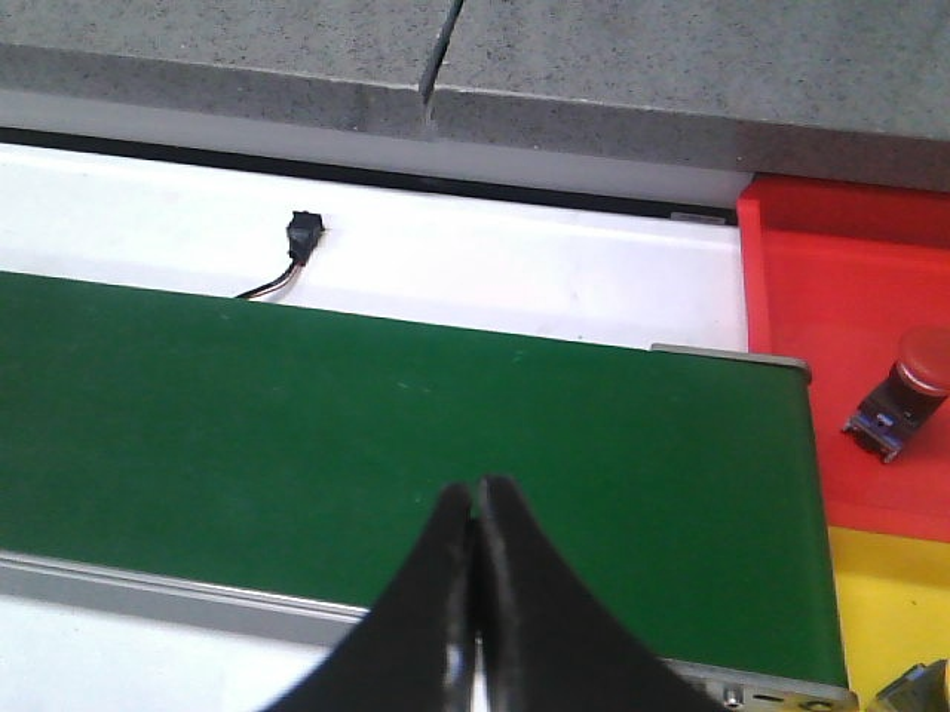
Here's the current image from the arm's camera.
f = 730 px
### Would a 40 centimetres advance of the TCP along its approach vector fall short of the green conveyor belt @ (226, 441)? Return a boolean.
False

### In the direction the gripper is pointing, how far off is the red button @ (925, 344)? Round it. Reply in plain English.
24 centimetres forward.

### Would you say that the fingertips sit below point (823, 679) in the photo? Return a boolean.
False.

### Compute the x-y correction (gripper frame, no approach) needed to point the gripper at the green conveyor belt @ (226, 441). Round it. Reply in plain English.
It's 12 centimetres left and 9 centimetres down.

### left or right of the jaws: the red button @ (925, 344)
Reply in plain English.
right

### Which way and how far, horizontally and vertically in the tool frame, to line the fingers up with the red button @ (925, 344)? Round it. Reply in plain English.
The gripper should go 22 centimetres right and 6 centimetres down.

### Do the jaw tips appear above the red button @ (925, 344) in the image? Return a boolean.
False.

